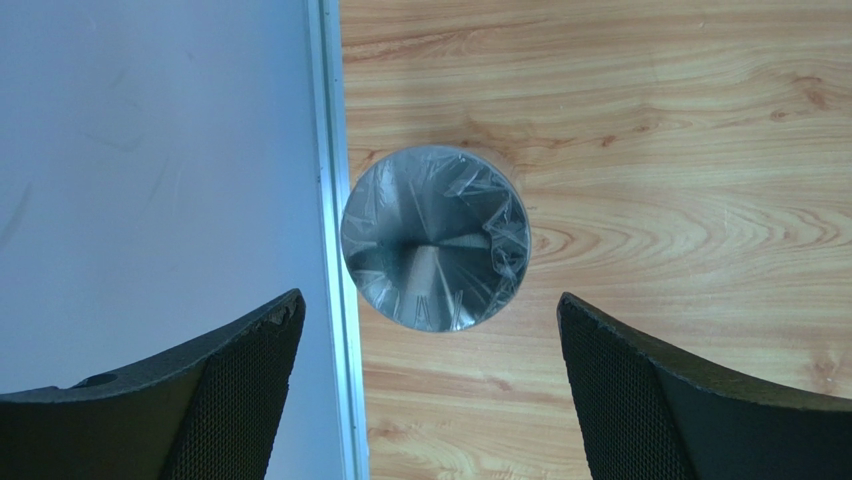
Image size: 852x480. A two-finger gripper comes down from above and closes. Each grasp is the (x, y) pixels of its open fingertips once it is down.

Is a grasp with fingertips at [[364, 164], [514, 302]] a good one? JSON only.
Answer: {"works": true}

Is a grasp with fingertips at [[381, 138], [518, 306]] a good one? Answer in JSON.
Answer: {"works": true}

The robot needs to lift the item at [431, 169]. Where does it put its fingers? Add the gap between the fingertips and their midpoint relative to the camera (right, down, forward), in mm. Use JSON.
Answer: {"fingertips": [[363, 156], [526, 299]], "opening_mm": 90, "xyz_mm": [5, -7, 179]}

